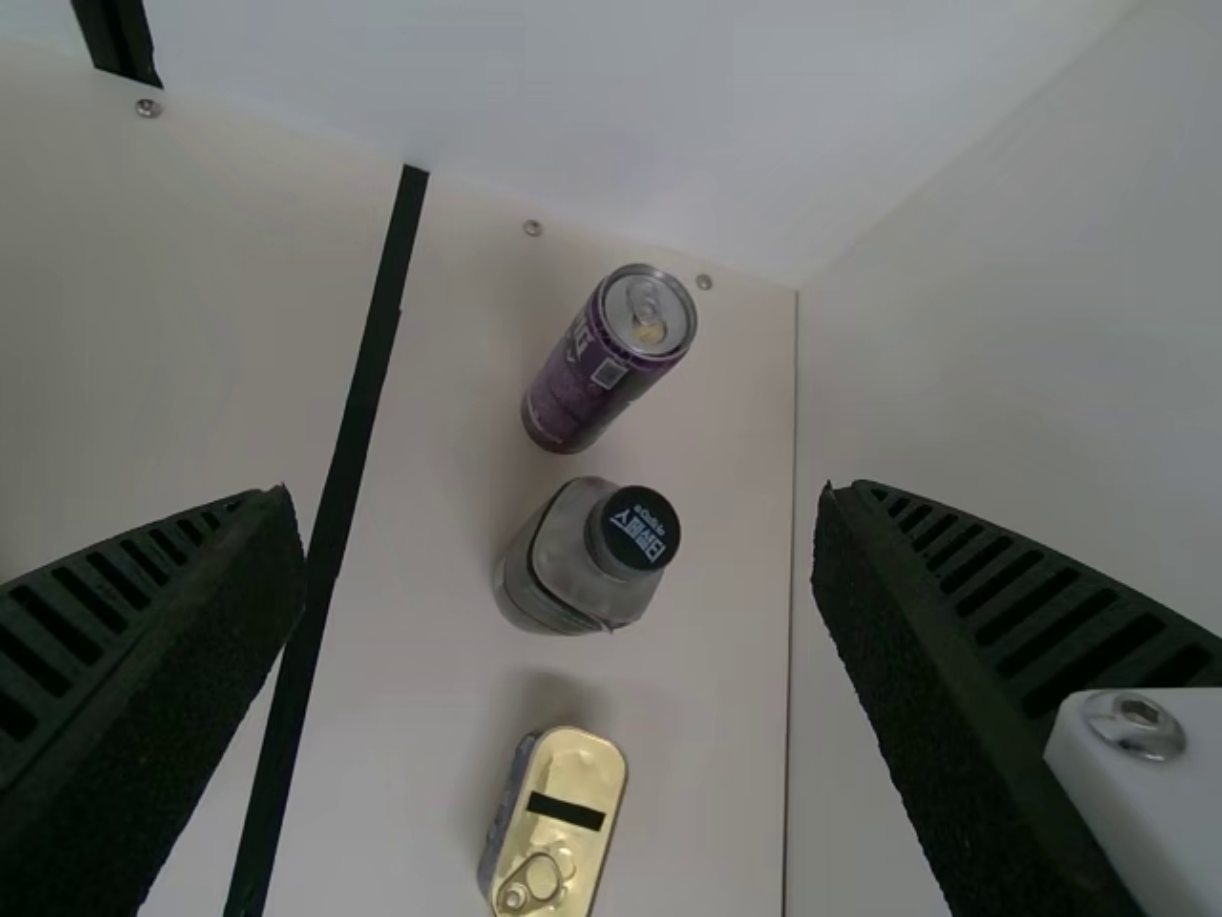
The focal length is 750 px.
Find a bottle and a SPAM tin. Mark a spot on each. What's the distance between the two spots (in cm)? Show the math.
Bottle: pixel (564, 562), depth ≈ 34.4 cm
SPAM tin: pixel (552, 826), depth ≈ 38.8 cm
Offset in the image plane ≈ 14.4 cm
Depth offset = 38.8 - 34.4 = 4.4 cm
Straight-line distance = sqrt(offset in the image plane^2 + depth offset^2) = sqrt(14.4^2 + 4.4^2) = 15.1 cm
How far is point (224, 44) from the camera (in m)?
0.447
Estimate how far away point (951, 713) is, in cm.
7.2
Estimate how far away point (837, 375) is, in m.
0.541
